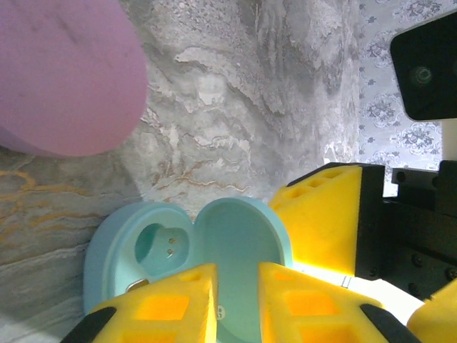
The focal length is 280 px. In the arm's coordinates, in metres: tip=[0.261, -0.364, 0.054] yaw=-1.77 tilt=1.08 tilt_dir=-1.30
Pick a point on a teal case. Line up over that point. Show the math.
Teal case: pixel (143, 246)
Spot straight below the gripper: (186, 265)
Error right in the picture ~ -0.014 m
Error up in the picture ~ 0.009 m
Picture right, in the arm's axes = (cos(yaw), sin(yaw)) = (cos(-1.77), sin(-1.77)) = (-0.198, -0.980)
Picture up, in the arm's axes = (-sin(yaw), cos(yaw)) = (0.980, -0.198)
Move = error right * picture right + error up * picture up = -0.014 * (-0.198, -0.980) + 0.009 * (0.980, -0.198) = (0.012, 0.012) m
Target = tip + move = (0.261, -0.364) + (0.012, 0.012) = (0.273, -0.352) m
Distance to move = sqrt(0.012**2 + 0.012**2) = 0.017 m
Lined up to begin with (within 0.02 m)? 0.017 < 0.02, so yes
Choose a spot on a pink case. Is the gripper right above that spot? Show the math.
Pink case: pixel (64, 71)
Spot straight below the gripper: (186, 265)
Error right in the picture ~ -0.048 m
Error up in the picture ~ 0.058 m
Picture right, in the arm's axes = (cos(yaw), sin(yaw)) = (cos(-1.77), sin(-1.77)) = (-0.198, -0.980)
Picture up, in the arm's axes = (-sin(yaw), cos(yaw)) = (0.980, -0.198)
Move = error right * picture right + error up * picture up = -0.048 * (-0.198, -0.980) + 0.058 * (0.980, -0.198) = (0.066, 0.036) m
Target = tip + move = (0.261, -0.364) + (0.066, 0.036) = (0.327, -0.328) m
Distance to move = sqrt(0.066**2 + 0.036**2) = 0.075 m
Lined up (within 0.02 m)? 0.075 >= 0.02, so no
